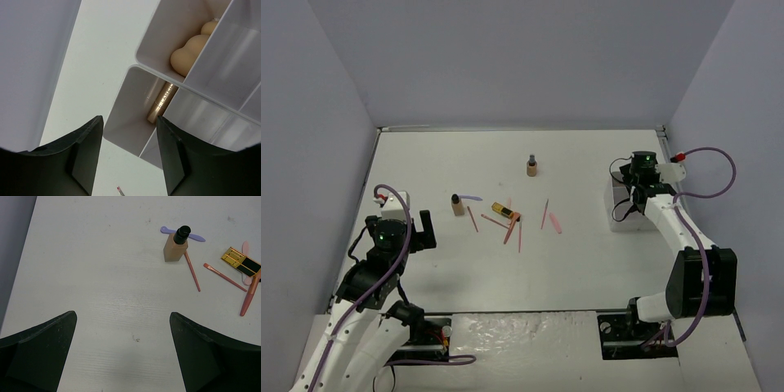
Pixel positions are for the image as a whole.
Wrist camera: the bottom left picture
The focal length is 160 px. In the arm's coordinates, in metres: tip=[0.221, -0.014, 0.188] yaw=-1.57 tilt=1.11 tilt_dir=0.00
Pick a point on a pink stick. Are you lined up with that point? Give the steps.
Pink stick: pixel (192, 271)
Where the gripper would land if lowered straight down: (126, 325)
Offset right in the image ≈ 0.141 m
Offset up in the image ≈ 0.113 m
Image right, in the arm's axes = (cos(yaw), sin(yaw)) = (cos(-1.57), sin(-1.57)) = (0.001, -1.000)
Image up, in the arm's axes = (-sin(yaw), cos(yaw)) = (1.000, 0.001)
Move = offset right × image right + offset up × image up = 0.141 × (0.001, -1.000) + 0.113 × (1.000, 0.001) = (0.113, -0.141) m
New position = tip + move = (0.221, -0.014) + (0.113, -0.141) = (0.334, -0.155) m
Length of the move = √(0.113² + (-0.141)²) = 0.181 m
Lined up (within 0.02 m)? 0.181 ≥ 0.02, so no
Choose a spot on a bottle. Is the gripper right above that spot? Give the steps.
Bottle: pixel (176, 247)
Where the gripper would land if lowered straight down: (126, 325)
Offset right in the image ≈ 0.091 m
Offset up in the image ≈ 0.136 m
Image right, in the arm's axes = (cos(yaw), sin(yaw)) = (cos(-1.57), sin(-1.57)) = (0.001, -1.000)
Image up, in the arm's axes = (-sin(yaw), cos(yaw)) = (1.000, 0.001)
Move = offset right × image right + offset up × image up = 0.091 × (0.001, -1.000) + 0.136 × (1.000, 0.001) = (0.136, -0.091) m
New position = tip + move = (0.221, -0.014) + (0.136, -0.091) = (0.357, -0.105) m
Length of the move = √(0.136² + (-0.091)²) = 0.164 m
Lined up (within 0.02 m)? 0.164 ≥ 0.02, so no
